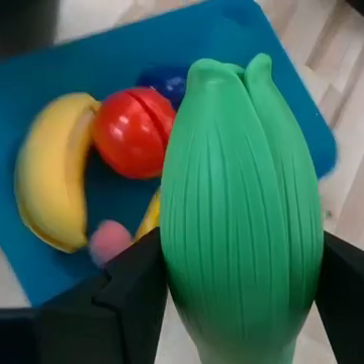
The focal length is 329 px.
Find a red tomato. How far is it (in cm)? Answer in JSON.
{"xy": [135, 132], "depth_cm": 18.3}
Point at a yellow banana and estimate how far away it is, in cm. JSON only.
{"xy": [47, 182], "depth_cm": 17.8}
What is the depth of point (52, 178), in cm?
17.9
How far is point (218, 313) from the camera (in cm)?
8.4
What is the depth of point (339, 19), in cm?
32.8
